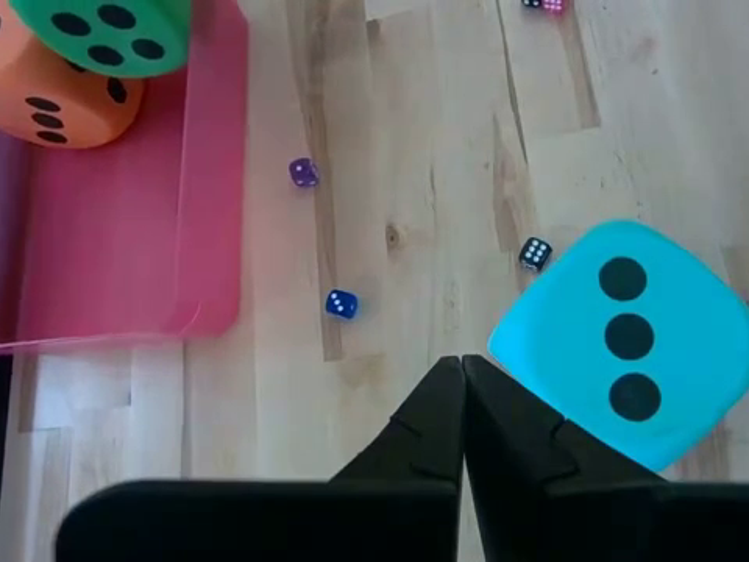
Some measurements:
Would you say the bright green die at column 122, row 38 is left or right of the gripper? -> Should be left.
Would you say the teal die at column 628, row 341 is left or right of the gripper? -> Should be right.
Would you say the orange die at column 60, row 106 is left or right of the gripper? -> Should be left.
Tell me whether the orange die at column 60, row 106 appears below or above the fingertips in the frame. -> The orange die at column 60, row 106 appears above the fingertips in the frame.
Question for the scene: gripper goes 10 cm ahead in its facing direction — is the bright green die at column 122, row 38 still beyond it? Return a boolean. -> True
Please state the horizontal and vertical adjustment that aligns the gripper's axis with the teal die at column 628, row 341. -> Aligning the claw with the teal die at column 628, row 341 in the gripper's own frame takes 66 mm to the right and 25 mm down.
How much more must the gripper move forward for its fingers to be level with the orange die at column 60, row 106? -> Estimated 237 mm.
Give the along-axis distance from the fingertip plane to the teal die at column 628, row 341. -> That'd be 67 mm.
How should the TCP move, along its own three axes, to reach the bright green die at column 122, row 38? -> Shift 177 mm to the left, 90 mm up and 216 mm forward.
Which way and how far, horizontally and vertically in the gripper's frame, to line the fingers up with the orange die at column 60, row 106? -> To line the gripper up with the orange die at column 60, row 106 in its own frame, it should move 236 mm to the left and 54 mm up.
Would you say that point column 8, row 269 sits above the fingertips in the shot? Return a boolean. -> True.
